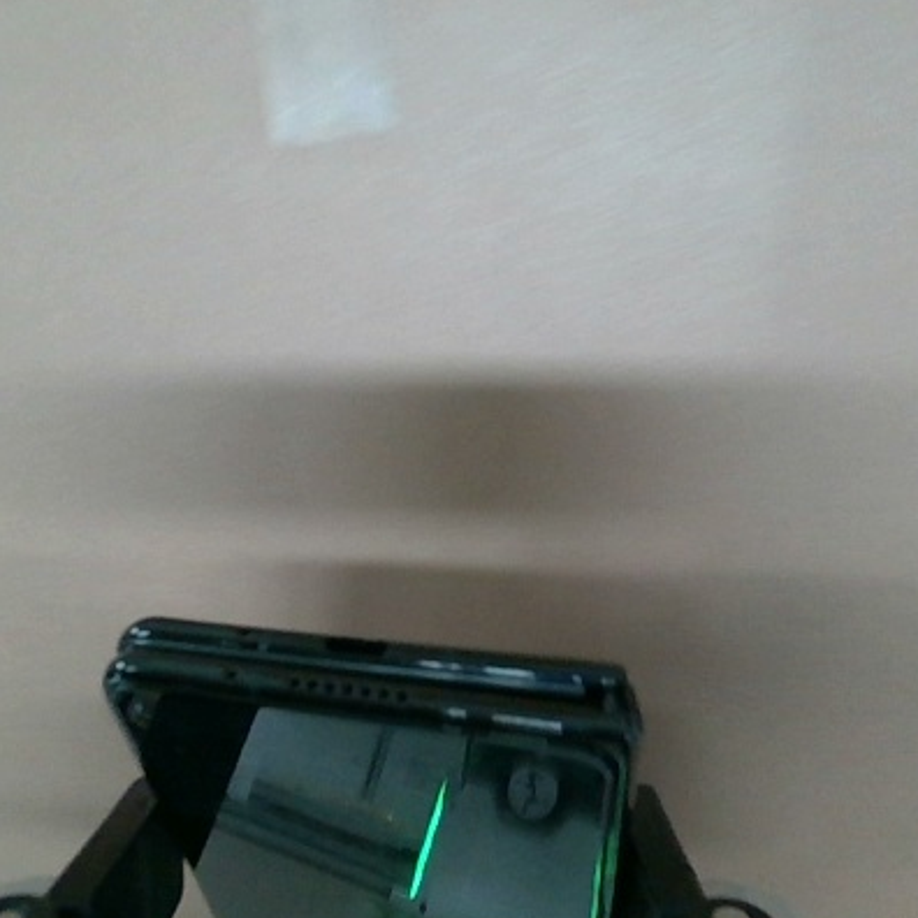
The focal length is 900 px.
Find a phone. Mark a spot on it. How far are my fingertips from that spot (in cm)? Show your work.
Where the fingertips would meet: at (393, 815), depth ≈ 16.4 cm
Phone: at (392, 814), depth ≈ 13.0 cm
Forward = object depth - fingertip depth = 13.0 - 16.4 = -3.4 cm
Right of the fingertips ≈ 0.2 cm
Down from the fingertips ≈ -1.3 cm
Distance = √(forward² + right² + down²) = √((-3.4)² + 0.2² + (-1.3)²) = 3.6 cm
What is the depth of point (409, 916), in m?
0.140
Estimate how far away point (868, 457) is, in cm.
18.5
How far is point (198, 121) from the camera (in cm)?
17.9
